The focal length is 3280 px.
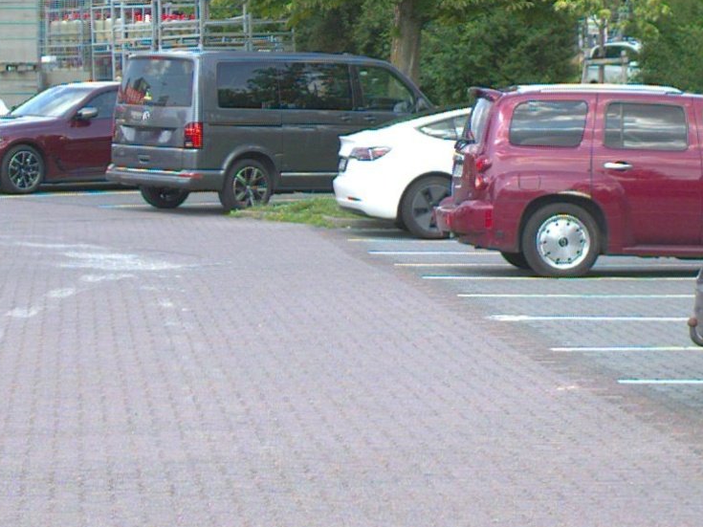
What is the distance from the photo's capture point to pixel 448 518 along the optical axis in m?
12.0

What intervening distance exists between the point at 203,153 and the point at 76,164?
4.72 m

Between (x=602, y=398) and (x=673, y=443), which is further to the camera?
(x=602, y=398)

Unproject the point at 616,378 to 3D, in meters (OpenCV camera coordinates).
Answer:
(1.43, 0.62, 17.80)

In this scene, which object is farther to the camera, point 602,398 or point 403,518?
point 602,398

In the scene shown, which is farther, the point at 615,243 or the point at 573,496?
the point at 615,243

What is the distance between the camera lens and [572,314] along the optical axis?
74.6ft

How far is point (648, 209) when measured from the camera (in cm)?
2681

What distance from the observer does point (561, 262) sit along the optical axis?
87.7ft

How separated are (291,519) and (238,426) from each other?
337 centimetres

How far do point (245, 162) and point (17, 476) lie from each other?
26.1 metres

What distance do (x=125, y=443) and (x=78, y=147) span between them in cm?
2928

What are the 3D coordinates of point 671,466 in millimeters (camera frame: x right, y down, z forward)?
(1331, 835, 13717)

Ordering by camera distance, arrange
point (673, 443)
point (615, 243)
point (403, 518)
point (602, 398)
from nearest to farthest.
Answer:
point (403, 518), point (673, 443), point (602, 398), point (615, 243)

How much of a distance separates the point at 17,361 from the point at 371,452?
504 centimetres

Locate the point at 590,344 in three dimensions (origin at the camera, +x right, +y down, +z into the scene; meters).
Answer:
(1.46, 0.50, 20.16)

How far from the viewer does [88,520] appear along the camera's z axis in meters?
11.8

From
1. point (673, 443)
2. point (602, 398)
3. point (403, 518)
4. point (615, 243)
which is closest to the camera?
point (403, 518)

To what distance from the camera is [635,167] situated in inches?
1056

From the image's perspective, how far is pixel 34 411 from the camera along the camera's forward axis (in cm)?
1583

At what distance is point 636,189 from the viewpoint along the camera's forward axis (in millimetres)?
26751

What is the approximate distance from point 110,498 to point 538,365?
6.49m

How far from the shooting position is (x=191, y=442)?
1452cm
